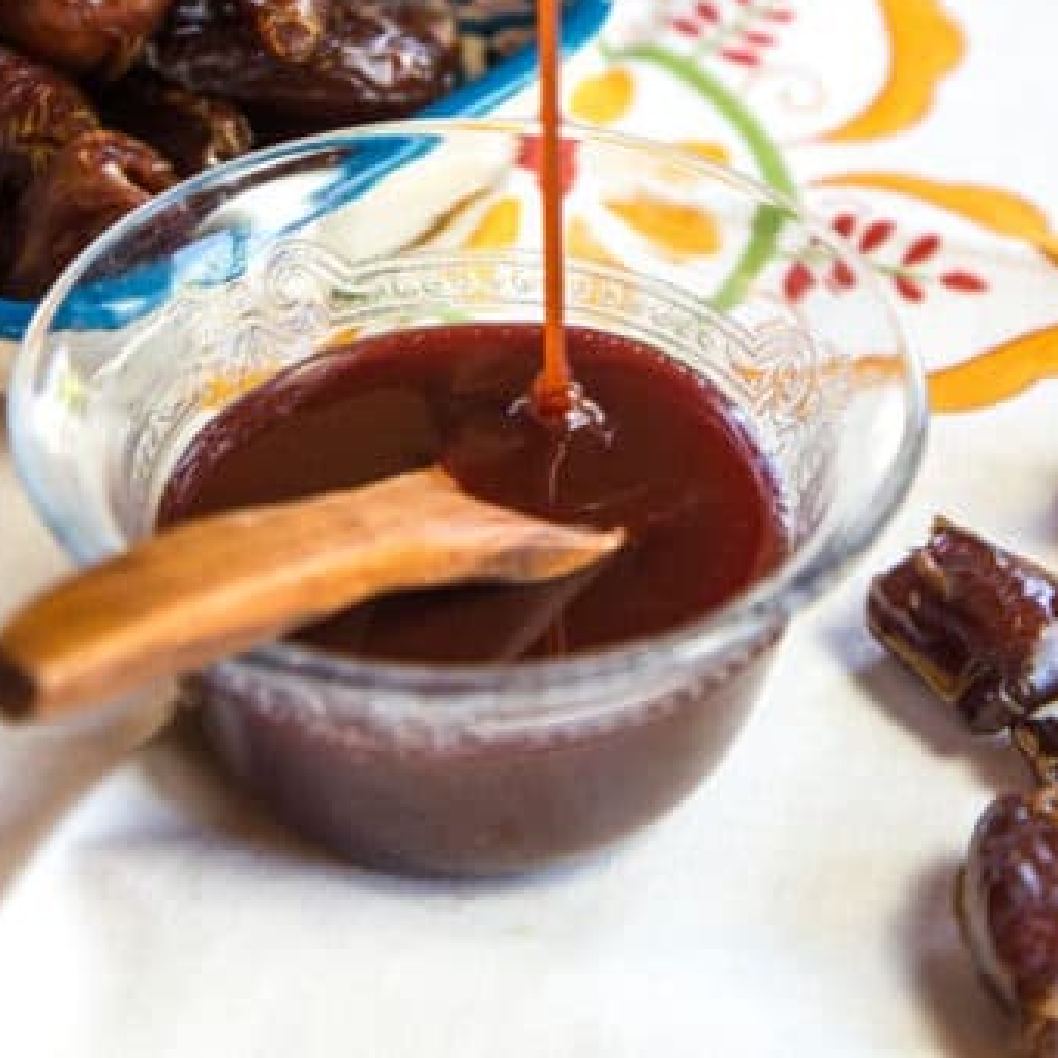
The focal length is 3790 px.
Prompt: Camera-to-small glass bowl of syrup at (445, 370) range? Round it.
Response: around 17 inches

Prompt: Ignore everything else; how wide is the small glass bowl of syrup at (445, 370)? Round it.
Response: around 4 inches

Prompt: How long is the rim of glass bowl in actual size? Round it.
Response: around 3 inches

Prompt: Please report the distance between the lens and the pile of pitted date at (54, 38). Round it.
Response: around 19 inches

